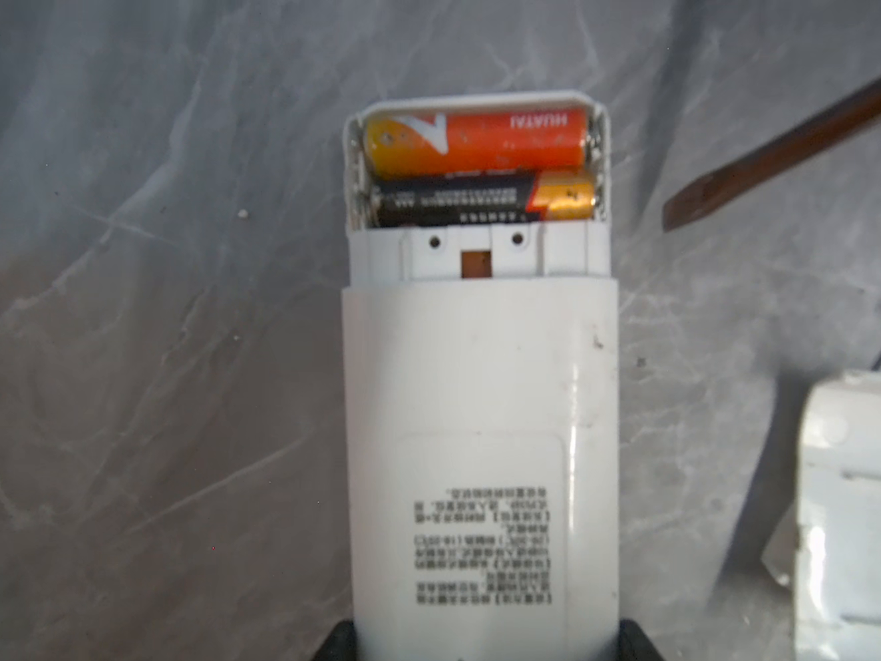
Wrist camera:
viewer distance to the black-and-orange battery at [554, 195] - 0.086m
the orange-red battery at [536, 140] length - 0.043m
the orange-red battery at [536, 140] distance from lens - 0.086m
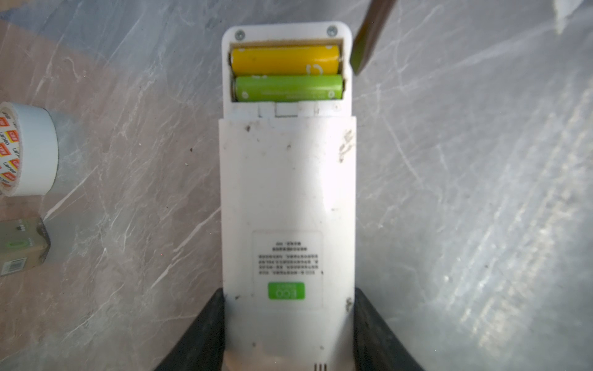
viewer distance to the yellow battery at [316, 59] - 0.081m
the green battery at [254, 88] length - 0.043m
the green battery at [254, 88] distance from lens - 0.083m
